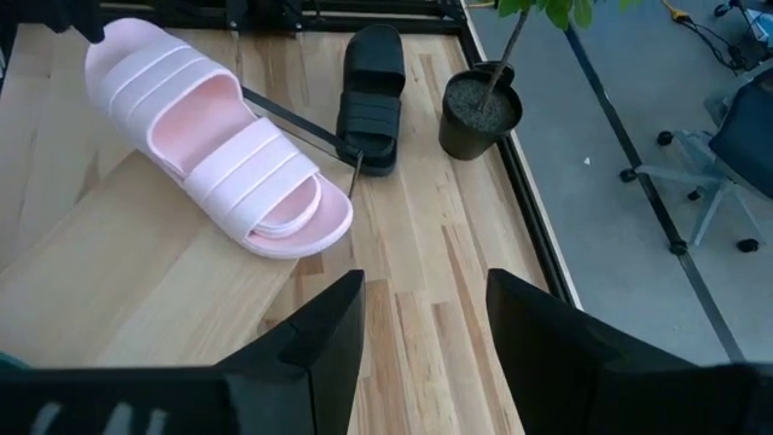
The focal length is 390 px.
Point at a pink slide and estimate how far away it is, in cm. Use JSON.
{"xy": [164, 91], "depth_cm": 31.3}
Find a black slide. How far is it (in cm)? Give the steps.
Position in the image: (375, 65)
Opposite edges: (341, 96), (400, 102)
Apparent size = √((400 - 341)² + (102 - 96)²) = 59 px
Physical size ≈ 9.0 cm
Depth = focal length · physical size / apparent size = 390 · 9.0 / 59 = 59.5 cm
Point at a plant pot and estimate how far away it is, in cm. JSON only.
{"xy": [465, 139], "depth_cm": 58.9}
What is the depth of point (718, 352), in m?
1.632
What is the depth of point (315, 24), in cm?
70.4
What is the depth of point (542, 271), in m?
0.591
